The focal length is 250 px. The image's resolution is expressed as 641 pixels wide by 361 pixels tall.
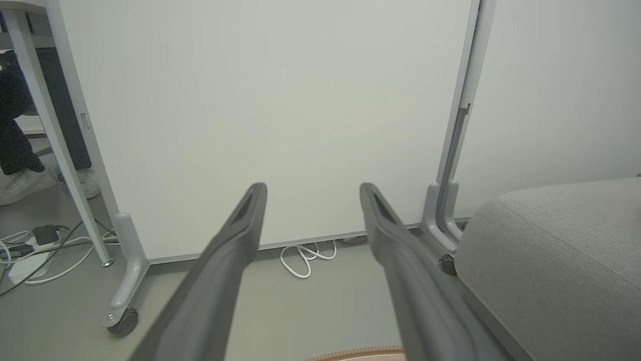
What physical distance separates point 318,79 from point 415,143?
36.3 cm

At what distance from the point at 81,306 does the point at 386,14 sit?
3.773 ft

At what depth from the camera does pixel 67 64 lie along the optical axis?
49.8cm

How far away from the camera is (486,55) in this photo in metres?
0.693

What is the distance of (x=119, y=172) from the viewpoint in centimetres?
60.8

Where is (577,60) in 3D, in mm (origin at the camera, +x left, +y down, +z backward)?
(-856, -371, -760)

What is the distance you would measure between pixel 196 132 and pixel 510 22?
3.004 ft

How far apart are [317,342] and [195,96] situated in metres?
0.664

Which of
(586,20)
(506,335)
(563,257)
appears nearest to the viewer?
(563,257)

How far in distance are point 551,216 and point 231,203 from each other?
74.5 centimetres

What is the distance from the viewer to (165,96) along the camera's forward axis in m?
0.568

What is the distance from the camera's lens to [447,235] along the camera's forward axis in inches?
34.35

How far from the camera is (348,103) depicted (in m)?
0.667

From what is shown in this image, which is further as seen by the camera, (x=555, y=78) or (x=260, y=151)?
(x=555, y=78)

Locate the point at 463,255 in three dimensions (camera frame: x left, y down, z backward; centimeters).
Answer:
(-35.7, 20.9, -60.1)

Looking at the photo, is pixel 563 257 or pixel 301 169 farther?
pixel 301 169

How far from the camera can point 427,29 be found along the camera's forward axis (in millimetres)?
634

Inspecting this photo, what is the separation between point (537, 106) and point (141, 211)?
50.43 inches

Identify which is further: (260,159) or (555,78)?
(555,78)

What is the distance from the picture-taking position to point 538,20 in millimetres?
678

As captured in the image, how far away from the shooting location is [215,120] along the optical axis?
2.007ft

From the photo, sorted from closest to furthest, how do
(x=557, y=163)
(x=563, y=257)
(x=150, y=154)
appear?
1. (x=563, y=257)
2. (x=150, y=154)
3. (x=557, y=163)

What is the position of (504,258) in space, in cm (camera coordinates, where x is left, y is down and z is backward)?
(-37.4, 17.5, -48.4)
